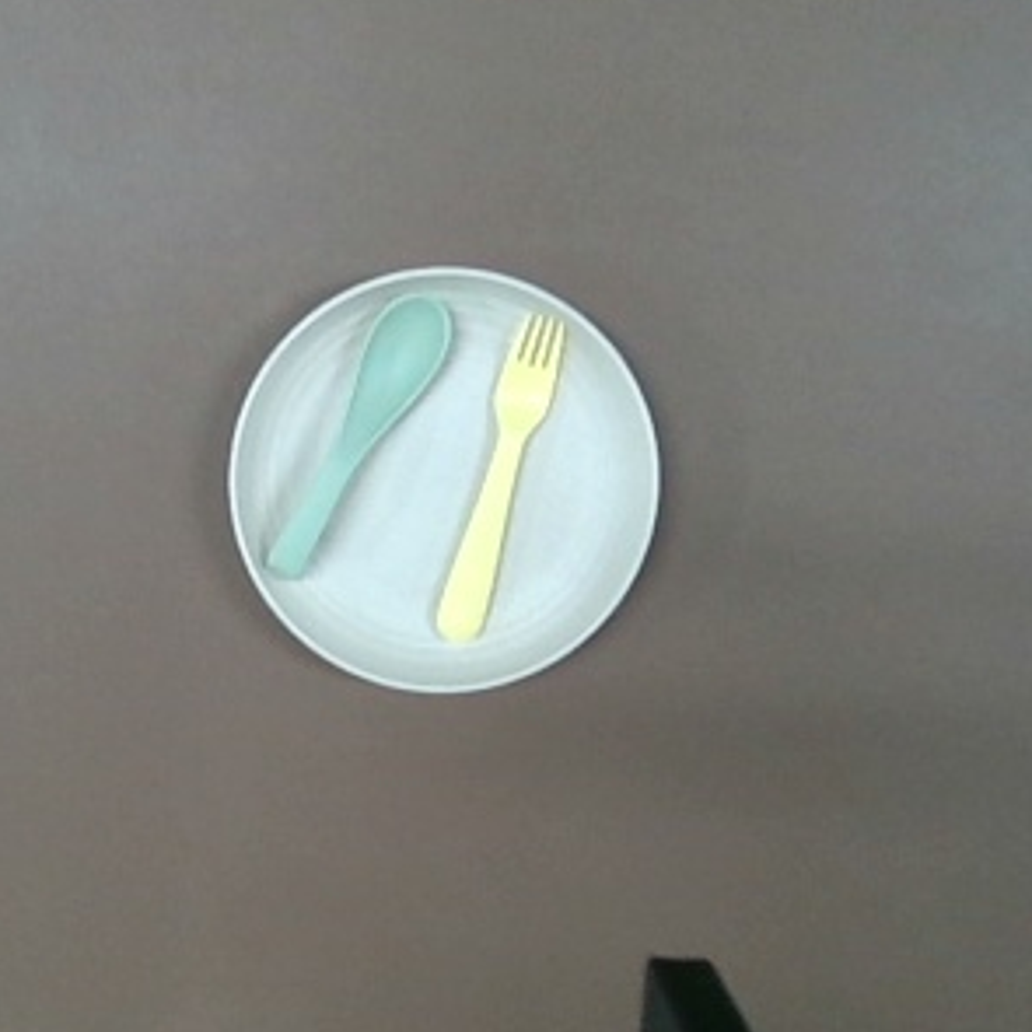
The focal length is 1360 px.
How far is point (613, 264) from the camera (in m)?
0.638
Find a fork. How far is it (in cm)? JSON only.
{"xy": [533, 365], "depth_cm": 63.3}
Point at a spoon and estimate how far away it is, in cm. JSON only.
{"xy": [407, 341], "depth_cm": 63.3}
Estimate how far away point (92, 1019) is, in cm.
70.1
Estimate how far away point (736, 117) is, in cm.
62.6
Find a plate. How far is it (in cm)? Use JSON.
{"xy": [362, 610], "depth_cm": 65.9}
